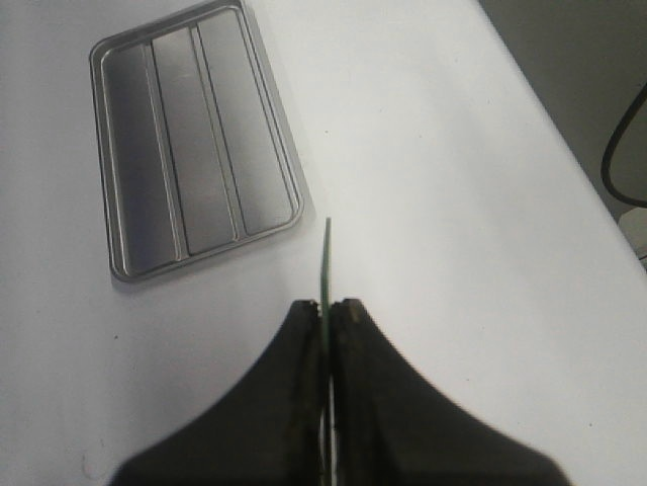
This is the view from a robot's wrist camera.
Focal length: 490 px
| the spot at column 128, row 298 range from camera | 13.9 in |
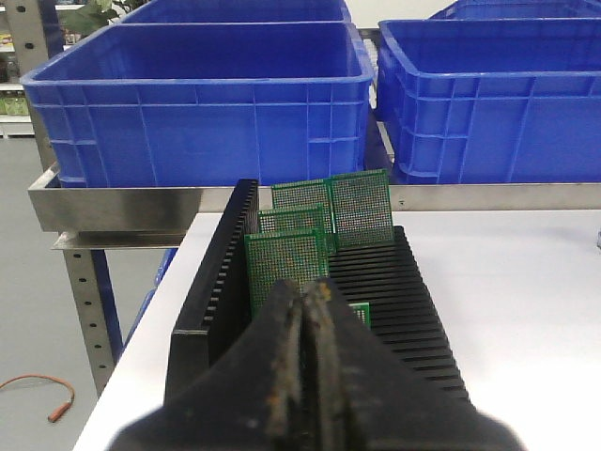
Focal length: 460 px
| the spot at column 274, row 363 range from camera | 3.1 in |
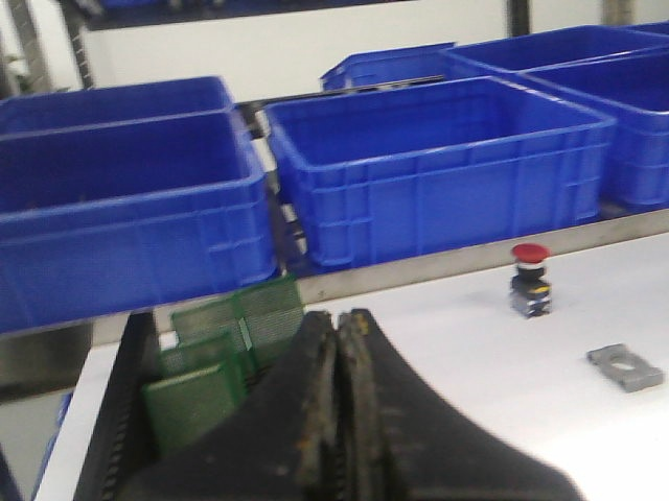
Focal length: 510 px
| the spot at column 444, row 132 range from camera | 37.0 in |
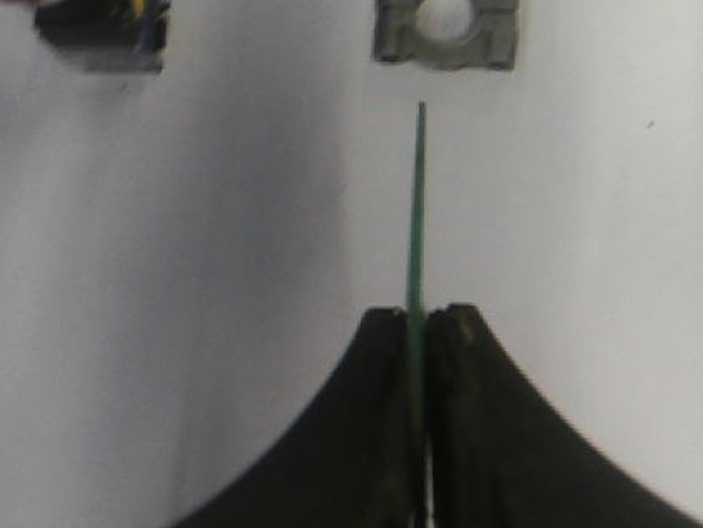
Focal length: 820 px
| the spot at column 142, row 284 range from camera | 12.3 in |
